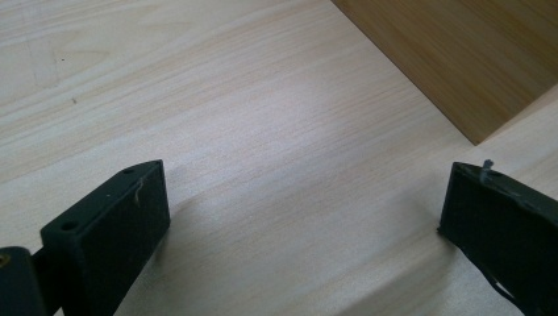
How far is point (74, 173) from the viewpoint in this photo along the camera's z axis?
10.5cm

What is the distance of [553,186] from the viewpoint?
102 mm

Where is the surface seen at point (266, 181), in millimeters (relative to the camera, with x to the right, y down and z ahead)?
(-4, 9, 103)

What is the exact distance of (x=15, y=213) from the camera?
9.8cm

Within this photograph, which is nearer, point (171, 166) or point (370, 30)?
point (171, 166)

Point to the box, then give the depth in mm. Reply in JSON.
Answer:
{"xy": [461, 59], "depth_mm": 98}

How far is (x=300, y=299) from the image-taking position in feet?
0.280

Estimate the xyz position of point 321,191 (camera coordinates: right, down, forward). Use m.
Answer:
(0.016, 0.012, 0.101)

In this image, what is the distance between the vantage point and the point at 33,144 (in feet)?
0.363

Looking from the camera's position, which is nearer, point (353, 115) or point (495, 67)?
point (495, 67)

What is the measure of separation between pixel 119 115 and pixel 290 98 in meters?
0.071

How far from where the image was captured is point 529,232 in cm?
6.0

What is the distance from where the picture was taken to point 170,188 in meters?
0.102

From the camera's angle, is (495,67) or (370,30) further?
(370,30)

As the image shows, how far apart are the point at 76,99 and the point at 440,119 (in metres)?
0.152

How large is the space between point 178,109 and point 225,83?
0.076 ft

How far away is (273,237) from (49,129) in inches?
3.93

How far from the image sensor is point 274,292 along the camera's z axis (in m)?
0.086
